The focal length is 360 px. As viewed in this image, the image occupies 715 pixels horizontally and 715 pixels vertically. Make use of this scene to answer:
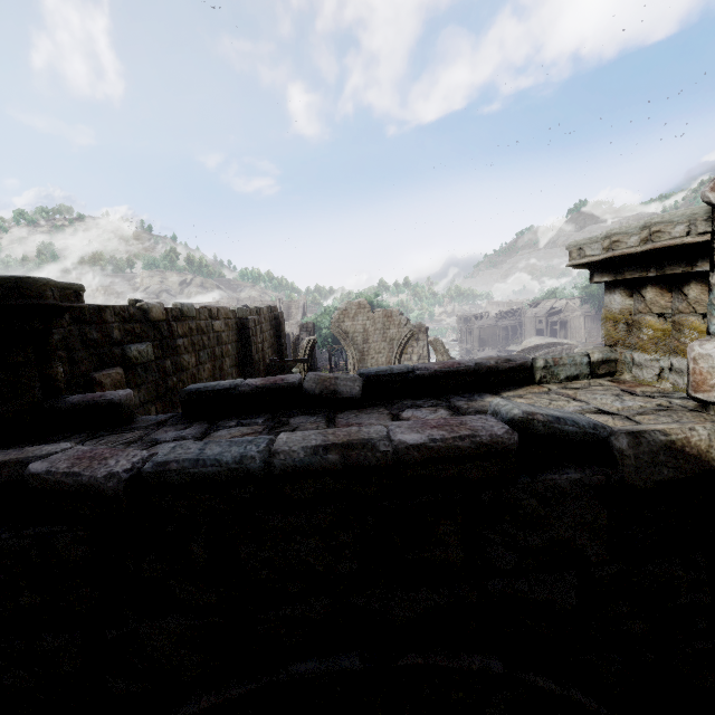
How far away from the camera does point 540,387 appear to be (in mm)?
3355

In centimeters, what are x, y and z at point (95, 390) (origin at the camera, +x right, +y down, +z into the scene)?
(-434, 55, 592)

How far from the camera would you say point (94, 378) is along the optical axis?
5.91m

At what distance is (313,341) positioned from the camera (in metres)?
23.5

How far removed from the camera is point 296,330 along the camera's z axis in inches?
2576

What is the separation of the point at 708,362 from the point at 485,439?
1776 mm

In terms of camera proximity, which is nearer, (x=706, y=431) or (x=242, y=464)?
(x=242, y=464)

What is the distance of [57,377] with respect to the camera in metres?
3.56

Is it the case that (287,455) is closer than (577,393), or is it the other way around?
(287,455)

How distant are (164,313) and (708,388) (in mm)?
8810

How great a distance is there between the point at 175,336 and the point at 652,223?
892 cm

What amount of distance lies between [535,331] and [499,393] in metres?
84.8

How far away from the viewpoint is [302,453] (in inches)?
62.6

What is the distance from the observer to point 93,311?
6086mm

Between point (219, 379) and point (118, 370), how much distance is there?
4.78m

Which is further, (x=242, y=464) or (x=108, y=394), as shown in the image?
(x=108, y=394)

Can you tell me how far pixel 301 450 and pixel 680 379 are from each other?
311 centimetres

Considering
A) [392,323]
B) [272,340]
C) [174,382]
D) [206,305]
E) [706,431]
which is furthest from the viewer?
[392,323]

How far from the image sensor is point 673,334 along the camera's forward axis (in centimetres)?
291

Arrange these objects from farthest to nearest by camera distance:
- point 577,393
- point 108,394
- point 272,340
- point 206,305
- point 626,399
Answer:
point 272,340
point 206,305
point 108,394
point 577,393
point 626,399

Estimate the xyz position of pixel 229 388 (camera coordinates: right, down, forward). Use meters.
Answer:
(-1.19, 0.29, 3.33)

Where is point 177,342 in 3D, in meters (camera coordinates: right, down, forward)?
(-4.38, -0.37, 8.67)

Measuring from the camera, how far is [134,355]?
6.87m
